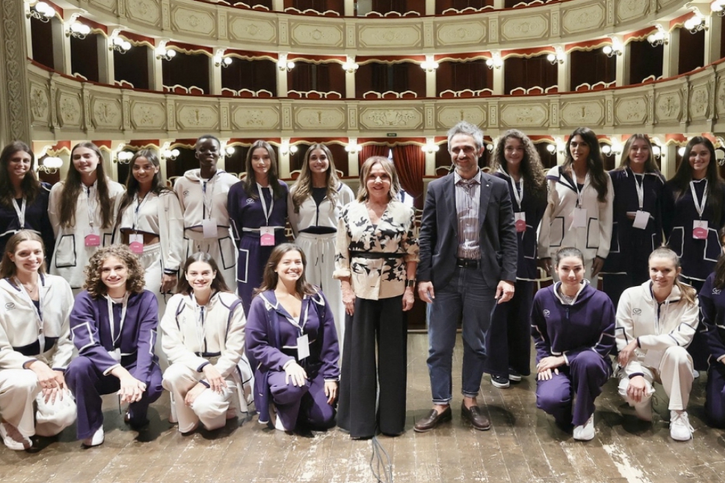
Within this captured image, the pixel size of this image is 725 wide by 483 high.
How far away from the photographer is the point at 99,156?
4.46 m

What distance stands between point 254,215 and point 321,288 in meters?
0.71

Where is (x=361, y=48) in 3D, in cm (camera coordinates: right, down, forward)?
(-3, -500, 1706)

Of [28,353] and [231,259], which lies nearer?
[28,353]

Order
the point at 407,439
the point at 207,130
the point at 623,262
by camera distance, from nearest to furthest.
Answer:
the point at 407,439
the point at 623,262
the point at 207,130

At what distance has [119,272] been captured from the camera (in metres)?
3.77

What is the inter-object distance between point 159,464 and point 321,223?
1.93 meters

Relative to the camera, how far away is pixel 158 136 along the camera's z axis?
556 inches

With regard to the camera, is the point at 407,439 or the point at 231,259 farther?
the point at 231,259

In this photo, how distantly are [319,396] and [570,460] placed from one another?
55.3 inches

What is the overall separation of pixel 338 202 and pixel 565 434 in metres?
2.10

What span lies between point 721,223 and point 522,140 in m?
1.56

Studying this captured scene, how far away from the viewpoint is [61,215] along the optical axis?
4.37 meters

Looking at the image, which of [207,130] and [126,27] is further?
[207,130]

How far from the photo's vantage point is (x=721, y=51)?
10990 millimetres

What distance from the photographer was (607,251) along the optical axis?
4.50 metres

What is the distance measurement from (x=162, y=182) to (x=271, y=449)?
2.08 metres

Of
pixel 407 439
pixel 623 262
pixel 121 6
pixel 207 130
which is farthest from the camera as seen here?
pixel 207 130

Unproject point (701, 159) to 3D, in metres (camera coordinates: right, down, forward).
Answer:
(2.33, -0.56, 4.51)

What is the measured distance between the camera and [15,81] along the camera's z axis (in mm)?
7811

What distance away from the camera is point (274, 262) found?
3894 millimetres

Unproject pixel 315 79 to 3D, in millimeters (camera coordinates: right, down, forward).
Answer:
(-1254, -4362, 17637)

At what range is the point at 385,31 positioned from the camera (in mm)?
17045
